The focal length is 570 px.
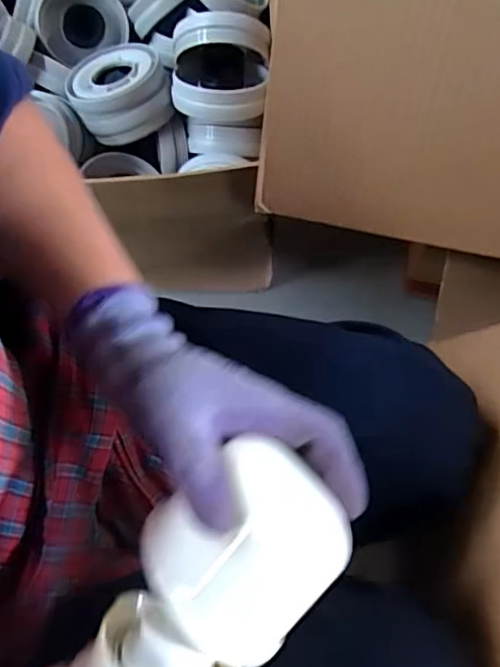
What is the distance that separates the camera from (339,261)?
2.779 ft

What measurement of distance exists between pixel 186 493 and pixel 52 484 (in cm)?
17.2

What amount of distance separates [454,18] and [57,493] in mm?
398

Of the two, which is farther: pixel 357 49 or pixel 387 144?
pixel 387 144

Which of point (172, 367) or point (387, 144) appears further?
point (387, 144)

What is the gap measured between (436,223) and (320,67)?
0.15 m

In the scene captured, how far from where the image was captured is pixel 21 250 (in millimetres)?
360

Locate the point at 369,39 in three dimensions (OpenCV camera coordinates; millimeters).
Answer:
(81, -198, 364)

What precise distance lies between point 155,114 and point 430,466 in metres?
0.49

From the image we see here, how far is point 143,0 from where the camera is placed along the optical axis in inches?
27.18

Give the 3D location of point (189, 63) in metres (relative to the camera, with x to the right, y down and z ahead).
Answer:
(-0.077, -0.341, 0.688)

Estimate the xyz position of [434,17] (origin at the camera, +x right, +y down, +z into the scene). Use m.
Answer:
(0.117, -0.199, 0.339)

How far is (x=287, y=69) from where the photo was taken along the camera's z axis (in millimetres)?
393

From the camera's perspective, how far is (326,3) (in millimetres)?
346

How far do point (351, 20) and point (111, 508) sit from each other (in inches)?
14.97

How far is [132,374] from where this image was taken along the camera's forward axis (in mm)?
300

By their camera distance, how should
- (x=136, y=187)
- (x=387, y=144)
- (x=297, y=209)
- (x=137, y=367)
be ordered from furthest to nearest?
(x=136, y=187) → (x=297, y=209) → (x=387, y=144) → (x=137, y=367)

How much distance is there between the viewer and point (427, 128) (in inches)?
15.65

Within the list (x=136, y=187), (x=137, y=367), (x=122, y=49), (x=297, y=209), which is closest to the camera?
(x=137, y=367)

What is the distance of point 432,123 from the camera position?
0.39 m

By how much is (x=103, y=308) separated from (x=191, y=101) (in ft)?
1.36

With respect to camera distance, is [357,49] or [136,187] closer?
[357,49]

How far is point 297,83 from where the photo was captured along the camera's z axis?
1.317ft
